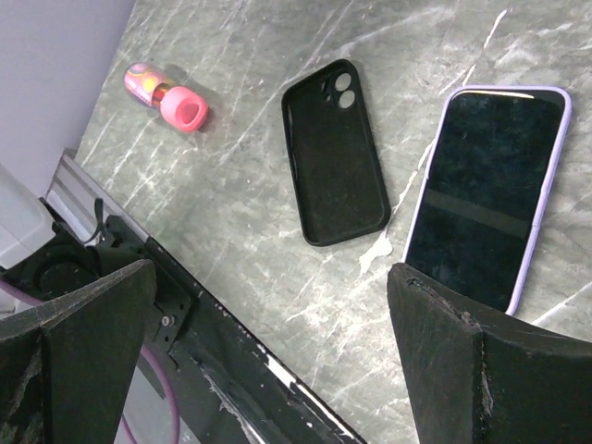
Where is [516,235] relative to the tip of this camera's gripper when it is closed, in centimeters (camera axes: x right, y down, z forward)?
(14.4, -1.0, 9.8)

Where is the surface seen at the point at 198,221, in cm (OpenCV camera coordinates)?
(-10.5, 0.0, 43.0)

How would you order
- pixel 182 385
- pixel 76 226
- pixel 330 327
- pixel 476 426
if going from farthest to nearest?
pixel 76 226
pixel 182 385
pixel 330 327
pixel 476 426

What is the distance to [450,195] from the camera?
0.273 m

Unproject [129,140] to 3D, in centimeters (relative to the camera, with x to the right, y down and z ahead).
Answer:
(-22.2, -10.9, 52.9)

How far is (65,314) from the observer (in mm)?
90

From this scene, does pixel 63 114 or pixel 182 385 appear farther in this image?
pixel 63 114

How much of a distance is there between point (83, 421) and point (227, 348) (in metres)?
0.292

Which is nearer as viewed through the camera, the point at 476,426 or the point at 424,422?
the point at 476,426

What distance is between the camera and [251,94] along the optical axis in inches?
16.16

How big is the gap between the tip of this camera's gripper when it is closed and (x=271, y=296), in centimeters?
21.7

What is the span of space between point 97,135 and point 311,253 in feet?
1.364

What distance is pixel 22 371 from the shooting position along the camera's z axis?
74 mm

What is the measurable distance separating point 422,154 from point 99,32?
525 millimetres

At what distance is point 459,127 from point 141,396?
0.414m

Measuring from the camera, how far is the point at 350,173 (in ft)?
1.082

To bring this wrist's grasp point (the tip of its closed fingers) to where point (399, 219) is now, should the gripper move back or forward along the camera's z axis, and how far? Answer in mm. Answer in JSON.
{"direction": "forward", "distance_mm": 154}

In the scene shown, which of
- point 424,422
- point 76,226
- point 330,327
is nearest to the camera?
point 424,422

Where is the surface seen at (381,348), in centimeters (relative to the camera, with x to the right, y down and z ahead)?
(6.3, 9.3, 29.7)

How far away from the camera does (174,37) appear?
0.504m

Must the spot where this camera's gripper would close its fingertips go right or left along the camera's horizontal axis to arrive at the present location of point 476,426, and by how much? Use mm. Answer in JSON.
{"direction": "right", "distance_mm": 46}

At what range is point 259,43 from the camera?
1.358 feet

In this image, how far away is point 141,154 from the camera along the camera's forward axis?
508mm

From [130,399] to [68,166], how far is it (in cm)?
37.1

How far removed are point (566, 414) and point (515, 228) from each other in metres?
0.214

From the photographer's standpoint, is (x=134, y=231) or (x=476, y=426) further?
(x=134, y=231)

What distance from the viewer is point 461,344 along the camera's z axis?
0.088 meters
